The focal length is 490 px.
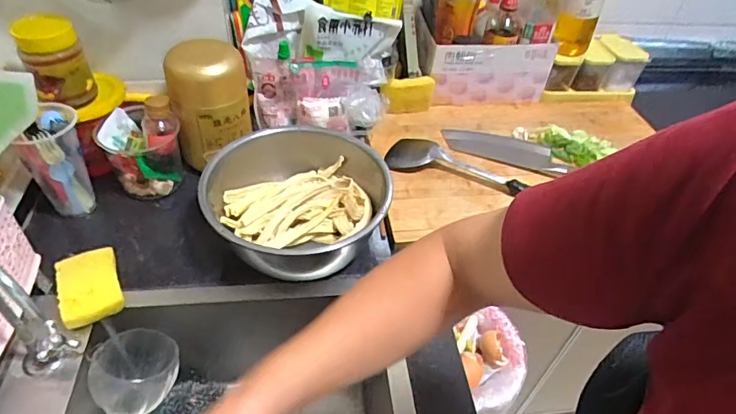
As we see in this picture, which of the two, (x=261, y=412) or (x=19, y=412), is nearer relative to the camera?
(x=261, y=412)

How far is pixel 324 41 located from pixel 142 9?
10.34 inches

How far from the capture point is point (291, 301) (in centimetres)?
62.8

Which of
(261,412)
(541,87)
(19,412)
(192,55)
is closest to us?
(261,412)

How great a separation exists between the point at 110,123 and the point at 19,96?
0.190 m

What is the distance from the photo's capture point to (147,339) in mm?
607

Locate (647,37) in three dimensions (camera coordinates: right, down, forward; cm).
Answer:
(63.9, -38.6, 110.7)

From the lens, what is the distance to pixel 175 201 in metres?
0.763

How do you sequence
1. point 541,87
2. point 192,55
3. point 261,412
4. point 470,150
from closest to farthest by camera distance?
point 261,412 → point 192,55 → point 470,150 → point 541,87

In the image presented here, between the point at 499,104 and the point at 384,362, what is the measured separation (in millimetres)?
698

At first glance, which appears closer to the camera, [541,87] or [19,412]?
[19,412]

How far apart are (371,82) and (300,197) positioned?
258 millimetres

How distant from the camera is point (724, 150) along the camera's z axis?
205 mm

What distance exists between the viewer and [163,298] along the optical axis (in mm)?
605

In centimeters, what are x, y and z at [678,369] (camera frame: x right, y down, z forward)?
(14.6, 7.7, 22.8)

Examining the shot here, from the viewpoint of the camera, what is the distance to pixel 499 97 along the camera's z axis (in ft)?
3.089

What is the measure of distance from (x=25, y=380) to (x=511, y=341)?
1.943 feet

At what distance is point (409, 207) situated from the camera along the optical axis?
0.737 metres

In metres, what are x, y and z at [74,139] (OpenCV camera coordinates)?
(-0.380, -0.087, 0.628)

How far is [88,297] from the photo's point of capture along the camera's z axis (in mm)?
568

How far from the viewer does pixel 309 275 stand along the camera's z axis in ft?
2.063

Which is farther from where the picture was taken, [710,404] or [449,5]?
[449,5]

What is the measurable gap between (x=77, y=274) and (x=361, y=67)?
0.500m
